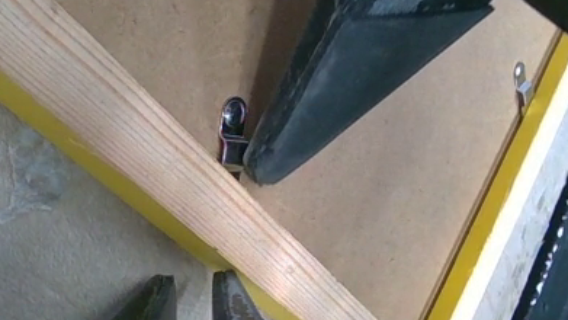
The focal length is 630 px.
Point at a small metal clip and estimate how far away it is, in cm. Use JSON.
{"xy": [233, 124], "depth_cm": 14.5}
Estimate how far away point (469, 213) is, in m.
0.231
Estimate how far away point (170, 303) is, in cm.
12.7
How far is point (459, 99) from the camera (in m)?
0.214
